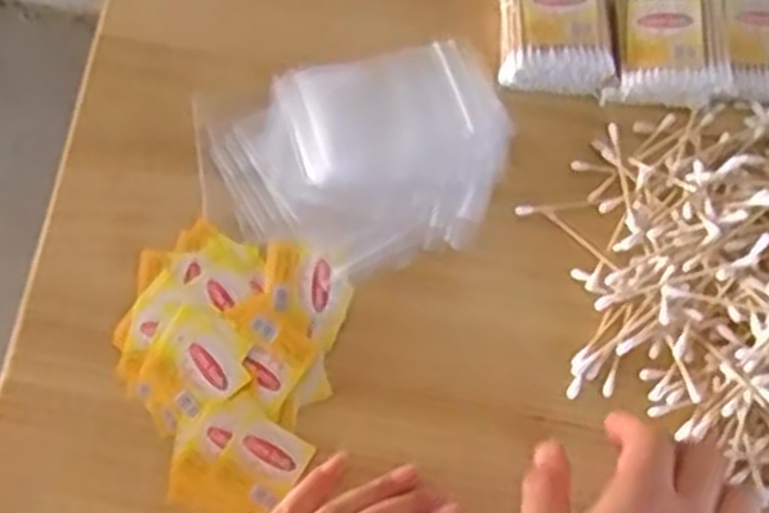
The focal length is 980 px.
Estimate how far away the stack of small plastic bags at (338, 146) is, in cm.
53.0
